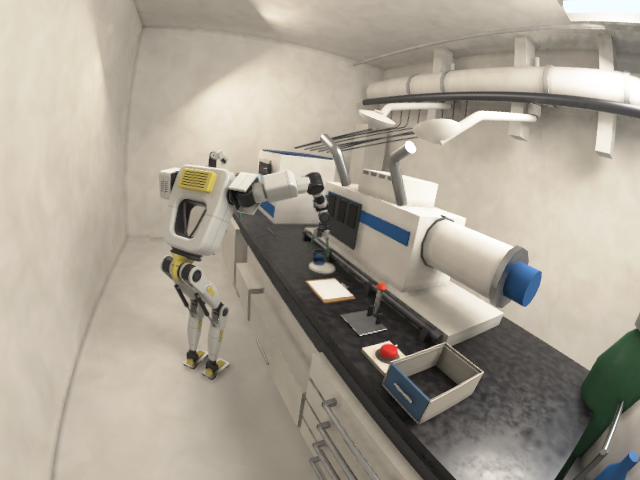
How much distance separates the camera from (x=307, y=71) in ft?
14.787

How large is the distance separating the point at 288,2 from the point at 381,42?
5.327 ft

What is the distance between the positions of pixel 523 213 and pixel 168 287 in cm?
422.7

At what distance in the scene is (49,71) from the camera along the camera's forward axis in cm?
103.7

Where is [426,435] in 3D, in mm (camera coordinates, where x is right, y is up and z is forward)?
(340, -623, 749)

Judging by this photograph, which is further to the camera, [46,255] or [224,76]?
[224,76]

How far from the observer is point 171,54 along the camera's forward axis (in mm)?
3480

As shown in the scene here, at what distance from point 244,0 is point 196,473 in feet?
14.562

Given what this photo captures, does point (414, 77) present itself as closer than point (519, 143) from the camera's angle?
No

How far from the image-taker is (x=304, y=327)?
4.853ft

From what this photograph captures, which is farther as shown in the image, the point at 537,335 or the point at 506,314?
the point at 506,314

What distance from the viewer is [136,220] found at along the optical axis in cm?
411.2

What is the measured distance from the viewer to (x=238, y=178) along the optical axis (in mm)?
1535

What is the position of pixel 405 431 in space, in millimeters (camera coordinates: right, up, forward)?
(280, -626, 791)

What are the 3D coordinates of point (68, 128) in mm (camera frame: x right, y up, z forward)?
(-1919, 851, 1542)

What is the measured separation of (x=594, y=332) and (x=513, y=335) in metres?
1.995

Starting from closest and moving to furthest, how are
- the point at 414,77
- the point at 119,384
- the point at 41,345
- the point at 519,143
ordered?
1. the point at 41,345
2. the point at 119,384
3. the point at 519,143
4. the point at 414,77

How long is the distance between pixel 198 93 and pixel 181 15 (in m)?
1.298

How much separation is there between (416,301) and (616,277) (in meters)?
2.497

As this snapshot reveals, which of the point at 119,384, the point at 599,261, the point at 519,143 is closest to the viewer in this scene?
the point at 119,384

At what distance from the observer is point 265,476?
121.6 centimetres

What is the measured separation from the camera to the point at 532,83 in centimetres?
218.5

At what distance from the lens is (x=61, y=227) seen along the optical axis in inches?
62.57
